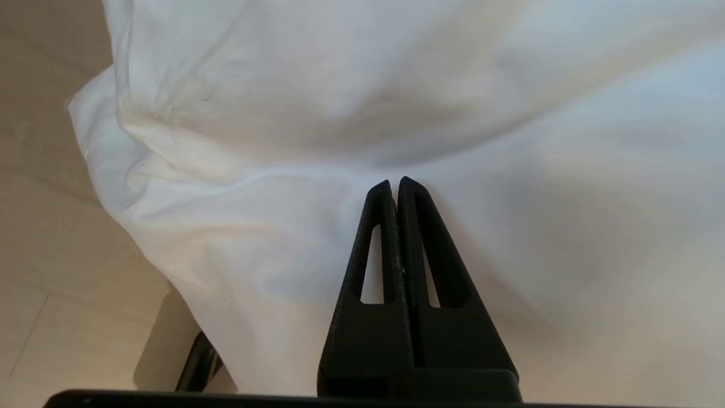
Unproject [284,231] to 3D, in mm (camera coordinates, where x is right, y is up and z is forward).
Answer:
(-31, -9, 144)

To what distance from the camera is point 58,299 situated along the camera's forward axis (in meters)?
0.686

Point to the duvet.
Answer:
(453, 113)

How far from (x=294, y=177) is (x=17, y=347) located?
892mm

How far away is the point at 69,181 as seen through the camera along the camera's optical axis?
0.623m

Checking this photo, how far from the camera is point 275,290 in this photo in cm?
14.9

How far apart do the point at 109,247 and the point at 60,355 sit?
0.260m

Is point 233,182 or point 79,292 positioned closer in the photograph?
point 233,182

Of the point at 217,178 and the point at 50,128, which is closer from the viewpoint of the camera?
the point at 217,178

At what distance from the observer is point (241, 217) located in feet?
0.487

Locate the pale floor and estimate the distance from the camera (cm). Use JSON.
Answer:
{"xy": [39, 226], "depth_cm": 64.0}

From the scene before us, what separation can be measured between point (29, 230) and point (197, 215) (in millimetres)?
711

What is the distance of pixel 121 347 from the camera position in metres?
0.738

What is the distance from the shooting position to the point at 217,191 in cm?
15.0

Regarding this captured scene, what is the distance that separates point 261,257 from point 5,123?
697 millimetres

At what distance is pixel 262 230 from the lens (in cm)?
14.7

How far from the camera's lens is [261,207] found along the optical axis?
14.5 centimetres

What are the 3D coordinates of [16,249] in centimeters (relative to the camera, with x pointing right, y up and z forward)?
(-61.6, -7.1, 64.7)
